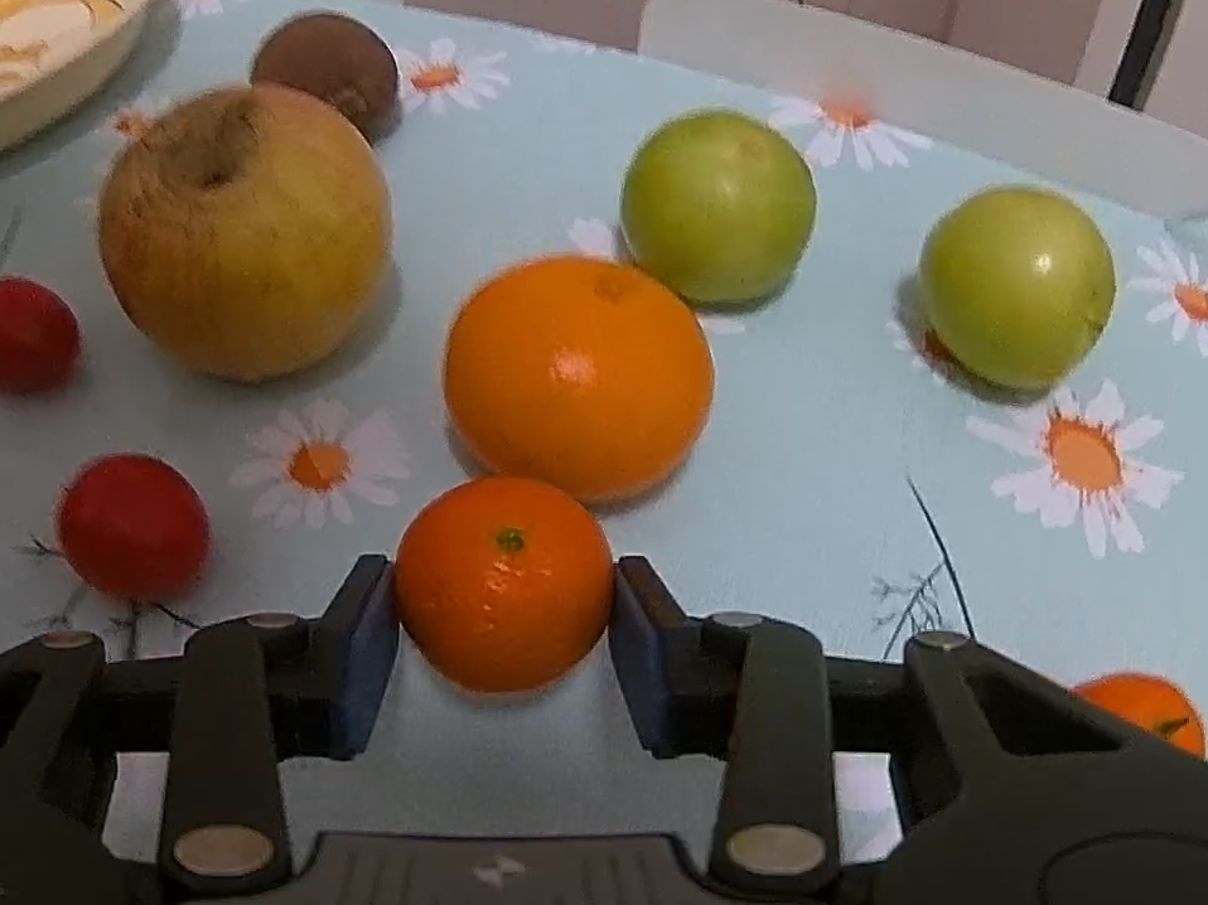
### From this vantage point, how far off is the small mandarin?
12.6 cm

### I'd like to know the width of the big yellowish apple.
6.8 cm

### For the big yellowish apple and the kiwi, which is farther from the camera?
The kiwi

